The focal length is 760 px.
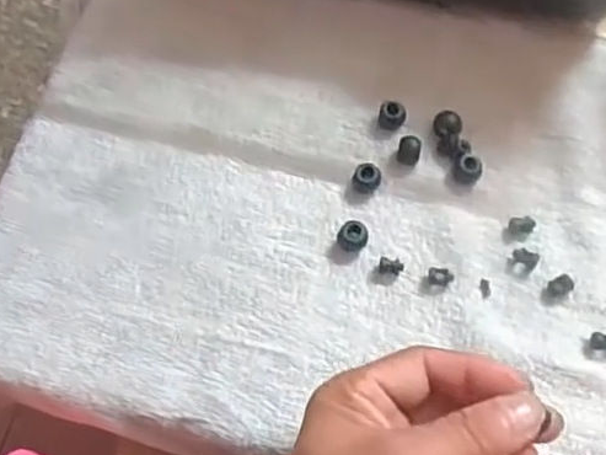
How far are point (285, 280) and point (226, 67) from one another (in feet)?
0.461

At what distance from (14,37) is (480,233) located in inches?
36.23

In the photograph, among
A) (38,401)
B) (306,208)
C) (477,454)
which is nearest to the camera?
(477,454)

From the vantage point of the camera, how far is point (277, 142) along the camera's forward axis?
0.426 metres

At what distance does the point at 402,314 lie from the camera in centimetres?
38.7

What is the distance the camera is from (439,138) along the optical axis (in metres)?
0.429

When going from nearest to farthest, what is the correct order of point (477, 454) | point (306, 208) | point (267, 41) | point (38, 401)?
point (477, 454) → point (38, 401) → point (306, 208) → point (267, 41)

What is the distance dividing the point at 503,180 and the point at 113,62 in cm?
23.6

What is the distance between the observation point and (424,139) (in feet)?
1.402

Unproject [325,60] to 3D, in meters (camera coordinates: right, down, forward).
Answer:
(0.013, -0.100, 0.454)

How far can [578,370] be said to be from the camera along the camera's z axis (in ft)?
1.229

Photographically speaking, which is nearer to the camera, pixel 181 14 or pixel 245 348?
pixel 245 348

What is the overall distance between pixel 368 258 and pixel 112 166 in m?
0.151

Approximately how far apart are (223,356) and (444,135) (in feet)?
0.567

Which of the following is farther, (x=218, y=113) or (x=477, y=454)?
(x=218, y=113)

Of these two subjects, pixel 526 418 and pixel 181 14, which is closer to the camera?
pixel 526 418

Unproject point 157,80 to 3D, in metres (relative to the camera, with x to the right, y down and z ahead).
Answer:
(-0.086, -0.087, 0.441)

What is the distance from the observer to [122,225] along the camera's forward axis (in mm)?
408

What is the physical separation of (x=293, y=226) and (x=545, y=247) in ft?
0.427

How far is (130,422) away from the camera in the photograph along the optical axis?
368mm

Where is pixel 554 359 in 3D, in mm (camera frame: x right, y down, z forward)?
(121, 63, 376)

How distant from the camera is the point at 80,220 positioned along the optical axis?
40.7 centimetres

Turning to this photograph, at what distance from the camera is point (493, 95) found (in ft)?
1.439
